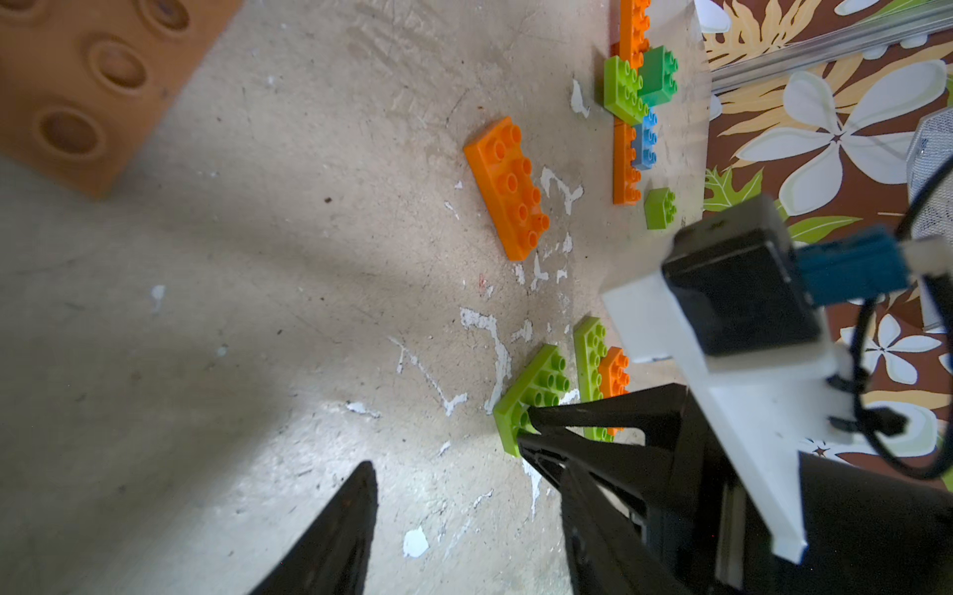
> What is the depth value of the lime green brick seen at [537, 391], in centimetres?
approx. 19.7 centimetres
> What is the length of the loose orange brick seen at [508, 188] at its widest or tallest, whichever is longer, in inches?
approx. 2.5 inches
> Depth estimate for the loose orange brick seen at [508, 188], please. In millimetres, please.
approx. 163 millimetres
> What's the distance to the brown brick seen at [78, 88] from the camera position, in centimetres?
approx. 6.6 centimetres
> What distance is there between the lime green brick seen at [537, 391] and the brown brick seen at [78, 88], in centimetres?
approx. 19.8 centimetres
